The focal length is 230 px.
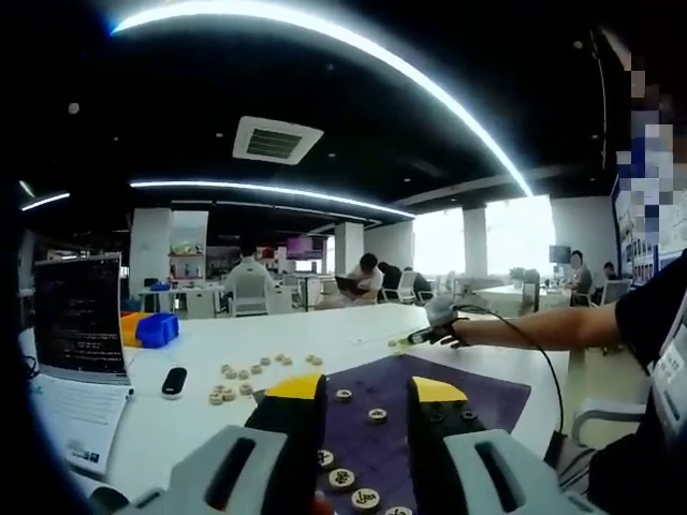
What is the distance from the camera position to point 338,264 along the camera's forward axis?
6.040 m

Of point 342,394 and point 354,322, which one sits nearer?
point 342,394

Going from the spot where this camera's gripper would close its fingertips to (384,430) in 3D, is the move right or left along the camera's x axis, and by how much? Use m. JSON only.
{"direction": "right", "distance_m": 0.038}

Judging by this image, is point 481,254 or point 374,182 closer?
point 374,182

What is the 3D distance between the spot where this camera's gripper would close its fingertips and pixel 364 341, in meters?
0.599

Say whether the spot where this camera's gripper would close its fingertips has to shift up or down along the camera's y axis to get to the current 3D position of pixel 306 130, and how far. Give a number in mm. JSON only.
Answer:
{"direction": "up", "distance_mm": 1610}

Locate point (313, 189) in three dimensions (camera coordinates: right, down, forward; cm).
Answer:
(-94.2, -178.9, 434.4)

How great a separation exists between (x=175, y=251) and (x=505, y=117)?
5173 mm

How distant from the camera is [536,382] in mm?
321

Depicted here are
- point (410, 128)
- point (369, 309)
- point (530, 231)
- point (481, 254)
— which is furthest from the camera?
point (481, 254)

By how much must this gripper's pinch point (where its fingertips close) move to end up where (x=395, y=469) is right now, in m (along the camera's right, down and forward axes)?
(0.043, 0.168, 0.062)

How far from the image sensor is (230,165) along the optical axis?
2.792 metres

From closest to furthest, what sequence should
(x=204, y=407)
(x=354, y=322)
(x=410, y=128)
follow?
(x=204, y=407) → (x=354, y=322) → (x=410, y=128)

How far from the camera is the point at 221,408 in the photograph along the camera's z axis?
0.914 ft

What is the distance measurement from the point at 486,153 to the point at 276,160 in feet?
10.363

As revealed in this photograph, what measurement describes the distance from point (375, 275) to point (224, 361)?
2359 mm

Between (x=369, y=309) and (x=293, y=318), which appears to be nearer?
(x=293, y=318)

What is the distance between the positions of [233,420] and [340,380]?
23.6 centimetres

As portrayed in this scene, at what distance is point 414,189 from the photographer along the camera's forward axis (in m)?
4.534

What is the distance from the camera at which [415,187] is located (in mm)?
4400

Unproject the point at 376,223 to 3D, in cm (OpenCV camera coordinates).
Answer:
(48.6, -158.1, 664.2)

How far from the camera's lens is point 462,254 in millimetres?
5011

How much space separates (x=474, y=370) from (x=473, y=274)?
4.984 m

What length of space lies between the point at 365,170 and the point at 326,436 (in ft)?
12.940

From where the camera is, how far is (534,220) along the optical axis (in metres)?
3.637

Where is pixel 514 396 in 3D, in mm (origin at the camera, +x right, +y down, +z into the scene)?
(280, 217, 297)

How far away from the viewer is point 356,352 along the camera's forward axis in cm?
60.7
